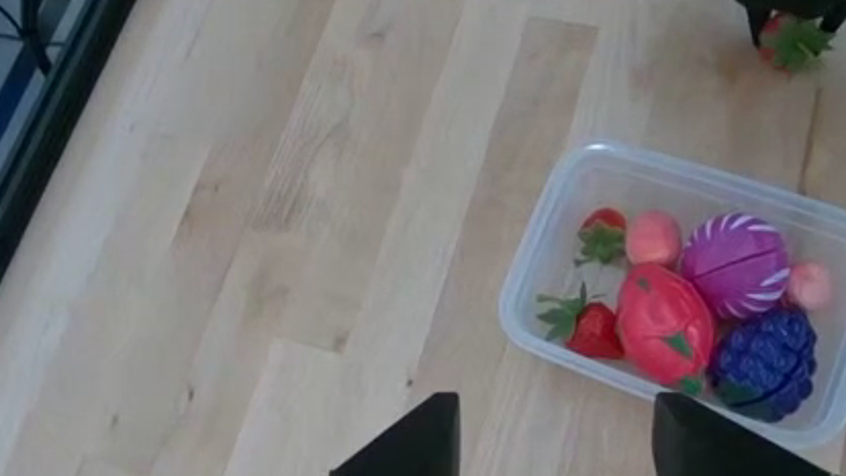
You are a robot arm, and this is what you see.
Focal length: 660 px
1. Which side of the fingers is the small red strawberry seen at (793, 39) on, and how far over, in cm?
16.0 cm right
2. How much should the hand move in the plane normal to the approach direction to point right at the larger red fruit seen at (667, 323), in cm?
6.9 cm right, 5.9 cm down
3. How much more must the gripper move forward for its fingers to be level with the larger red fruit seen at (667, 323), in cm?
20.4 cm
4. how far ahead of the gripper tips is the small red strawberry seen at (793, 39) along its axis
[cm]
32.2 cm
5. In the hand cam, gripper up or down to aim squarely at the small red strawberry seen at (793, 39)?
up
